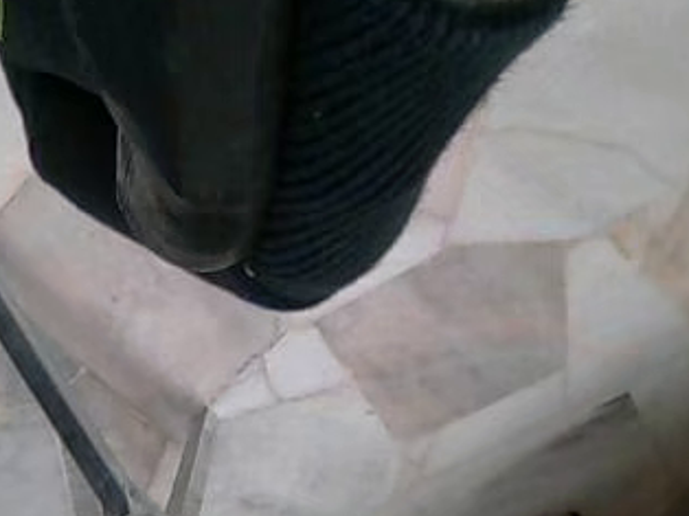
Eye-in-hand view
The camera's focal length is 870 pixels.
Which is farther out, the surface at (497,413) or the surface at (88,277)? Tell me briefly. The farther one is the surface at (497,413).
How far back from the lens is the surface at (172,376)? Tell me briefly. About 901 millimetres.
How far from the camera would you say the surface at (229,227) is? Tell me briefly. About 75 millimetres.
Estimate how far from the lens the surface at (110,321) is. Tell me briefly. I'd estimate 838 millimetres.
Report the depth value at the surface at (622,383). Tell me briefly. That's 1203 millimetres.
